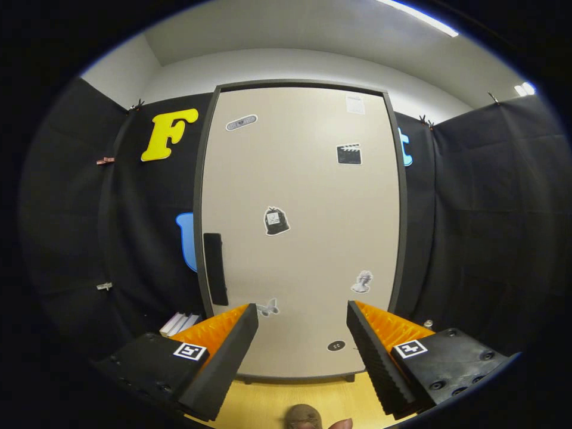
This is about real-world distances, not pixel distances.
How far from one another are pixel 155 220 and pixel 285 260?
76.0cm

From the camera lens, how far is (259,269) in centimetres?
32.3

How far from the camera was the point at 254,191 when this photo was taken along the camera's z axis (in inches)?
12.92

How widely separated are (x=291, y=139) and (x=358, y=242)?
0.243 metres

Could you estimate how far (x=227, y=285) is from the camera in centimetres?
32.2

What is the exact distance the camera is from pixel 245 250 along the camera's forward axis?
1.065 feet

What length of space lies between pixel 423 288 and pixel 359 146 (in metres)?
1.161

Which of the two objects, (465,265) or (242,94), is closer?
(242,94)

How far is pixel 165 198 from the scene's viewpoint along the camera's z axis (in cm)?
79.8

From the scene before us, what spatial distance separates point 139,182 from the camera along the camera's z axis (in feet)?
2.542

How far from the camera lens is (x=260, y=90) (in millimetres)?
348

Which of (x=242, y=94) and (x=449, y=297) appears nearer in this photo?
(x=242, y=94)

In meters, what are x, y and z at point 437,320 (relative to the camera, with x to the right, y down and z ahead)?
(0.899, 0.736, 0.737)

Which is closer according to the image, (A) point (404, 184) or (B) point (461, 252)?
(A) point (404, 184)

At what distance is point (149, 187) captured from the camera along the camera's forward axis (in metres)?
0.788

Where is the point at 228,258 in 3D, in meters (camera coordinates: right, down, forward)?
(-0.102, 0.088, 0.325)

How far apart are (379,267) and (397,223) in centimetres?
10.2
